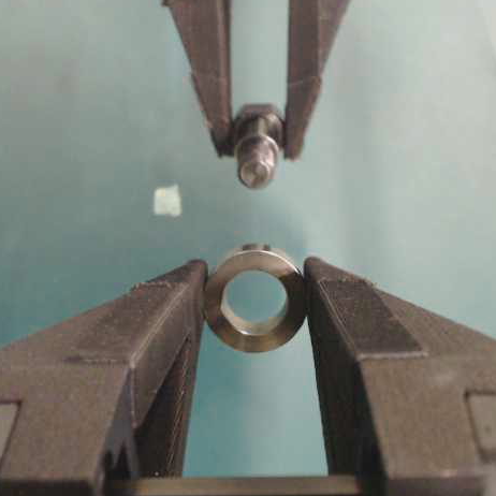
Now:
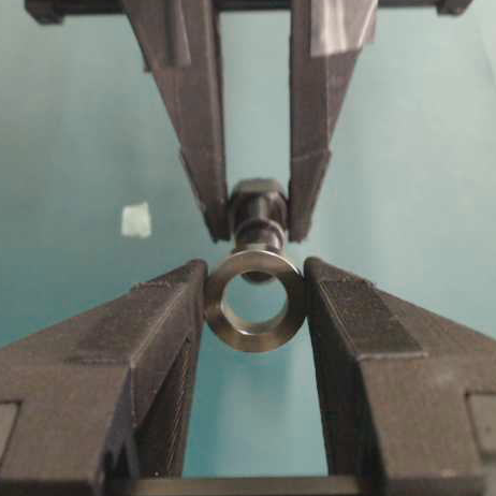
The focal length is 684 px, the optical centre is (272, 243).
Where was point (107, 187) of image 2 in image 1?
[140, 171]
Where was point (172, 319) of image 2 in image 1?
on the gripper
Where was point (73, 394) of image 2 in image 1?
on the gripper
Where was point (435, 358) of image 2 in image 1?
on the gripper
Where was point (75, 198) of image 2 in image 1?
[111, 180]
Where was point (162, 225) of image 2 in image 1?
[191, 205]
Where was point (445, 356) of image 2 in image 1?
on the gripper
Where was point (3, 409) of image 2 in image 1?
on the gripper
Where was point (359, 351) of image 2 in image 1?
on the gripper
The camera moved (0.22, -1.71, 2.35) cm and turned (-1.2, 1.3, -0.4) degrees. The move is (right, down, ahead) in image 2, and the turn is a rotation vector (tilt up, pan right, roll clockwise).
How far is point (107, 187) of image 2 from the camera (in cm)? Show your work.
In image 1: (140, 171)
Lens distortion: small
With the camera's turn undone = (140, 171) rotated by (1.2, -1.3, 0.4) degrees = (124, 155)
Shift in y = 155 - 187 = -32 px
Pixels from centre = 155 - 243 = -88 px
Depth = (focal length × move down - pixels from centre × move ahead) / shift = (684 × (-1.71) - (-88) × 2.35) / (-32) = (-1169.64 - (-206.8)) / (-32) = -962.84 / (-32) = 30.1 cm
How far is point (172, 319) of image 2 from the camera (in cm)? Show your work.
In image 1: it moves with the camera, so can't triangulate
Depth by eye ≈ 11.6 cm
